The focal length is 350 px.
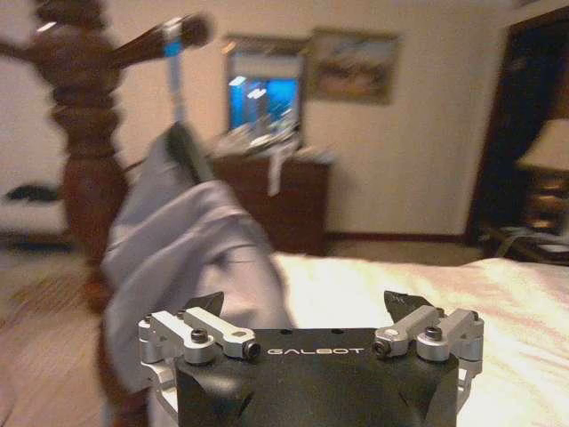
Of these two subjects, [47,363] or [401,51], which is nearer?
[47,363]

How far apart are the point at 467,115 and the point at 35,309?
397.8cm

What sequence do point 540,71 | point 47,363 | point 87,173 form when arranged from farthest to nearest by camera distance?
point 540,71 → point 47,363 → point 87,173

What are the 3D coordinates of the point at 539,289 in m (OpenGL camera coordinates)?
(1.035, -0.294, -1.420)

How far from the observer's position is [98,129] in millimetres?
378

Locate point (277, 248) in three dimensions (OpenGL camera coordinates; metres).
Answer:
(-0.074, -0.279, -3.162)

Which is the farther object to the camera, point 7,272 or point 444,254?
point 444,254

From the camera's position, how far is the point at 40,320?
214.6cm

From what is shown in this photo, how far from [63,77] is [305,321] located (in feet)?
3.339

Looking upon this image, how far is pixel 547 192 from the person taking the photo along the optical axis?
2311 mm

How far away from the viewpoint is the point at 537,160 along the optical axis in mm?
2250

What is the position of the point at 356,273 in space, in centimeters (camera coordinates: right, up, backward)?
(31.8, -25.1, -157.4)

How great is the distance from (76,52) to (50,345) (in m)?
2.138

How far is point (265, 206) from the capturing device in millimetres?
3102

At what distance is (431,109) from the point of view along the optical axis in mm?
3424

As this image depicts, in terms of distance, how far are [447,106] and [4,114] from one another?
421.9cm

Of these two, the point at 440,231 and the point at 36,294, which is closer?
the point at 36,294

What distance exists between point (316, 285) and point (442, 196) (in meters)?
2.747

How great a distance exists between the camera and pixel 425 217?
375.8cm

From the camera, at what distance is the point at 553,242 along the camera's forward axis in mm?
2146

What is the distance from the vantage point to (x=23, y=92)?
10.469 feet

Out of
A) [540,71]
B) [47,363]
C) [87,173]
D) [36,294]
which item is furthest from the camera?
[540,71]

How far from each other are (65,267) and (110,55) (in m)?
3.010
